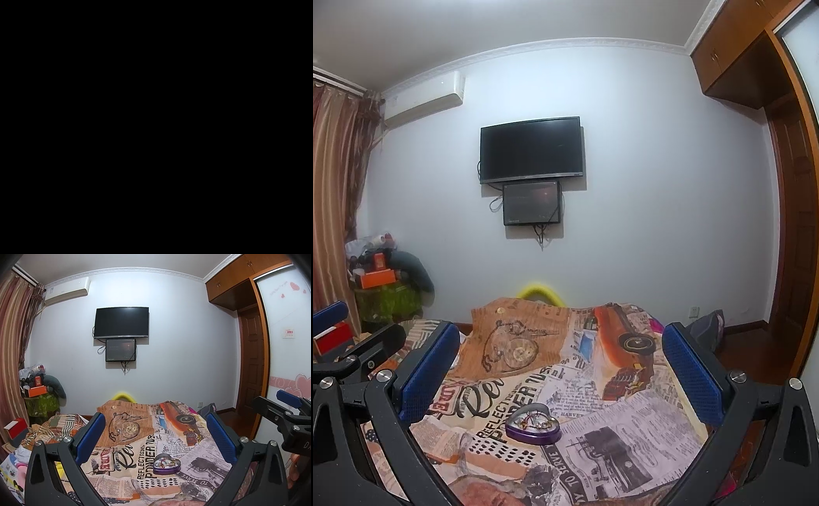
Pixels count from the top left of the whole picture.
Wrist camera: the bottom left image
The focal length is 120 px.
What's the distance between the purple heart-shaped tin located at column 165, row 464 and the dark television located at column 121, row 322? No need to be exact.
Roughly 5 feet
The purple heart-shaped tin located at column 165, row 464 and point column 181, row 477: which is further from the camera?
The purple heart-shaped tin located at column 165, row 464
depth of the dark television located at column 121, row 322
No need to be exact.
Roughly 5 feet
